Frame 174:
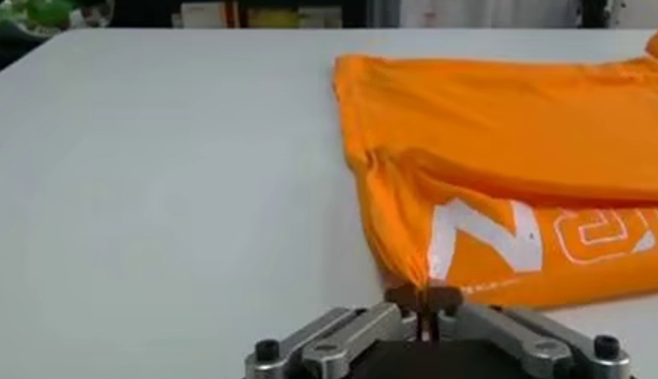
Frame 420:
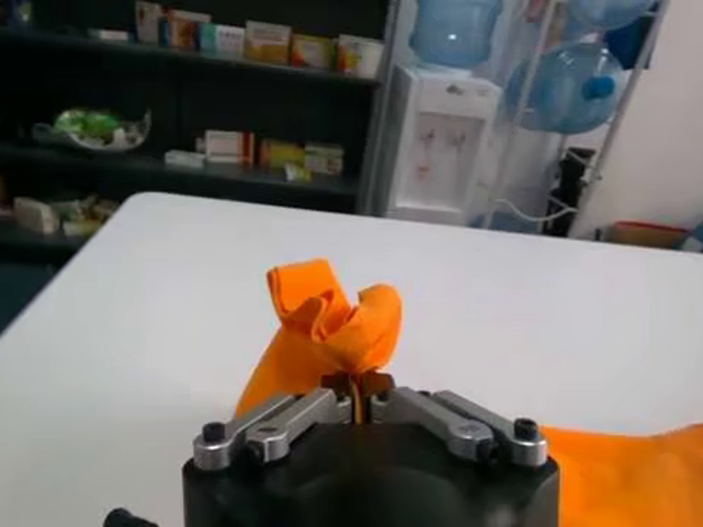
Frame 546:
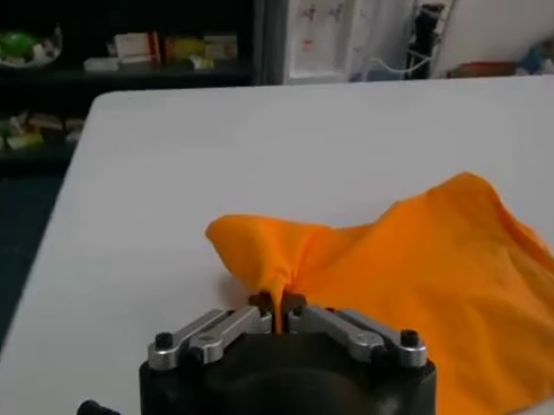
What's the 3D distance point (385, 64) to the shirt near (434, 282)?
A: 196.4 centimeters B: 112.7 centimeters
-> A
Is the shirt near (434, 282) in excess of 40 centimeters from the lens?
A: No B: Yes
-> A
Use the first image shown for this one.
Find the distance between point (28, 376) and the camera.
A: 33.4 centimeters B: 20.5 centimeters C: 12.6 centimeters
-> B
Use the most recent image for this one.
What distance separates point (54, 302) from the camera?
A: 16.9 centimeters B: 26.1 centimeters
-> B
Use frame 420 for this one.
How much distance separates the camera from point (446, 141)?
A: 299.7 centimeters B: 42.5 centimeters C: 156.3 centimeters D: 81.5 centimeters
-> C
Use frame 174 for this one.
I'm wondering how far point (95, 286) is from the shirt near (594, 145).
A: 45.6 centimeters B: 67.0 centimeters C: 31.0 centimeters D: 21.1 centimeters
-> C
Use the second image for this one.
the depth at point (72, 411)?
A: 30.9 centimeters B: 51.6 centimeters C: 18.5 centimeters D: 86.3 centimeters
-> A
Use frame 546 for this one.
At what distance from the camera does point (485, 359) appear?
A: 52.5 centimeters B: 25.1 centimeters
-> B
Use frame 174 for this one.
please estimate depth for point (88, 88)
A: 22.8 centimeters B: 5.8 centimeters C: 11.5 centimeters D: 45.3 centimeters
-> D
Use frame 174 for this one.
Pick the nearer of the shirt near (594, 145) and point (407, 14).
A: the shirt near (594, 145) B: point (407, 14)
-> A
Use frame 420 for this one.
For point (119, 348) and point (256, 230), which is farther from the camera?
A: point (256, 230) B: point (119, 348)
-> A
